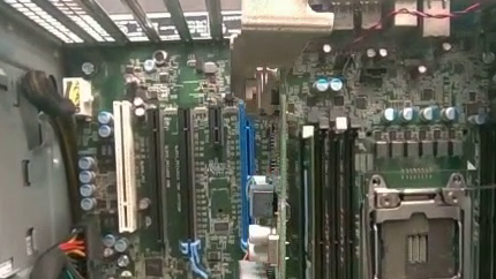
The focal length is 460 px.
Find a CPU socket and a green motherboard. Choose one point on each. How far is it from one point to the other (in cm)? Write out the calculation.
CPU socket: at (418, 233), depth ≈ 31.2 cm
Green motherboard: at (403, 119), depth ≈ 30.4 cm
Difference in the image plane ≈ 7.8 cm
Depth difference = 31.2 - 30.4 = 0.8 cm
Total distance = √(difference in the image plane² + depth difference²) = √(7.8² + 0.8²) = 7.8 cm
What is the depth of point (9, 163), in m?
0.233
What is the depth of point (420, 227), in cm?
31.1
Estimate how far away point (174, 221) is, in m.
0.311
